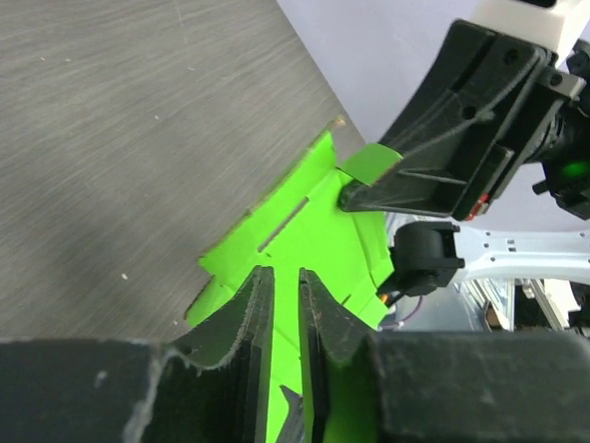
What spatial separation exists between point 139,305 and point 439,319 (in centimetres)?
58.3

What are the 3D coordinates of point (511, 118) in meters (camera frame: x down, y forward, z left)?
(-0.057, 0.218, -0.121)

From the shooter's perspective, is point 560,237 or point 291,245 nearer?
point 291,245

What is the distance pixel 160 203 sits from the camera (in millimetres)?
382

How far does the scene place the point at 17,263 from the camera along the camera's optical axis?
0.281 metres

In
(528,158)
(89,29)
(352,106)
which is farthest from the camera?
(352,106)

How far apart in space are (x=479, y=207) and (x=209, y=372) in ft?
0.755

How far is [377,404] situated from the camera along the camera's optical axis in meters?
0.031

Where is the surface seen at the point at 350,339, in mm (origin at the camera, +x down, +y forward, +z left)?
(24, 78, -11)

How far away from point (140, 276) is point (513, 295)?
42.95 inches

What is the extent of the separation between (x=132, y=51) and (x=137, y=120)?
0.082 m

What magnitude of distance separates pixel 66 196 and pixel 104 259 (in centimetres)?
6.0

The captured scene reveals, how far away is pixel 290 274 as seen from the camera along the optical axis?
0.207 metres

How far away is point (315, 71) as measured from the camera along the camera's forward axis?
0.683 m

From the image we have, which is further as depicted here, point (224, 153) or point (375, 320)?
point (224, 153)

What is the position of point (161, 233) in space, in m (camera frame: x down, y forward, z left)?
(0.012, 0.373, 0.128)

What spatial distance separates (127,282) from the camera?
33.5 centimetres

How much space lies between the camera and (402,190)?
22.4cm

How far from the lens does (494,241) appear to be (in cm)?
47.4

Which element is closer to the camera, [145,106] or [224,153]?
[145,106]

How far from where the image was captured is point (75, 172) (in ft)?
1.085

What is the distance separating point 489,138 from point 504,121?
0.011 m

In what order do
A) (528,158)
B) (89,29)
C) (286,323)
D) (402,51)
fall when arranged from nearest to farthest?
(286,323) < (528,158) < (89,29) < (402,51)
